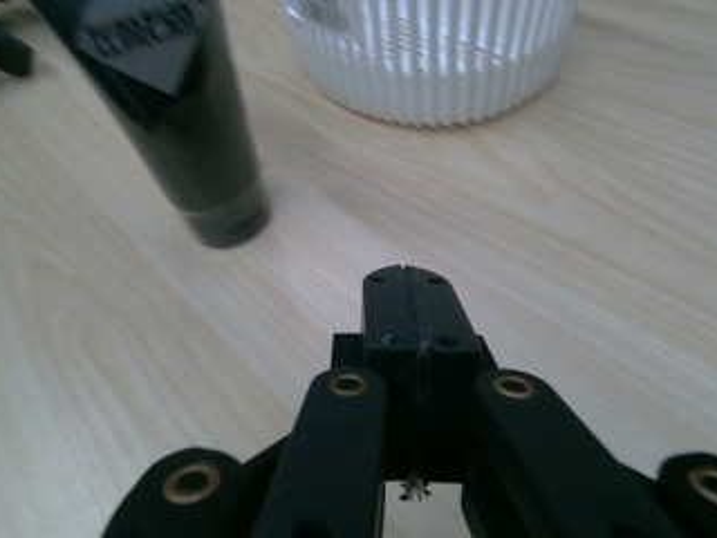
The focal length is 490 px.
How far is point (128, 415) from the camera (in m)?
0.166
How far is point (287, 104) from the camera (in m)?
0.264
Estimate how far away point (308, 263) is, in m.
0.197
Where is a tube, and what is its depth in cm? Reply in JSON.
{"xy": [173, 124], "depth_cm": 15.6}
